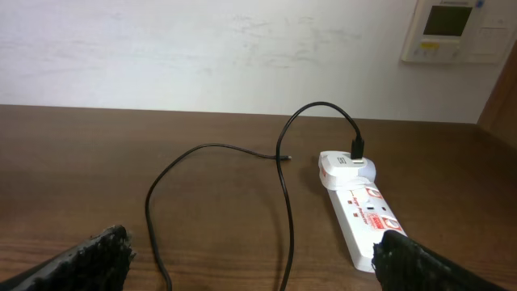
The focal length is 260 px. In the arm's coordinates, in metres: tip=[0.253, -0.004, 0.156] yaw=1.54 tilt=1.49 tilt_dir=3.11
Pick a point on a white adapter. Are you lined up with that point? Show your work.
White adapter: pixel (365, 215)
Spot straight below the gripper: below the image
Offset right in the image ≈ 0.134 m
Offset up in the image ≈ 0.165 m
Image right, in the arm's axes = (cos(yaw), sin(yaw)) = (cos(1.54), sin(1.54)) = (0.031, 1.000)
Image up, in the arm's axes = (-sin(yaw), cos(yaw)) = (-1.000, 0.031)
Move = offset right × image right + offset up × image up = 0.134 × (0.031, 1.000) + 0.165 × (-1.000, 0.031) = (-0.161, 0.139) m
Goal = tip + move = (0.253, -0.004) + (-0.161, 0.139) = (0.092, 0.135) m
Length of the move = √((-0.161)² + 0.139²) = 0.213 m
Lined up (within 0.02 m)? 0.213 ≥ 0.02, so no
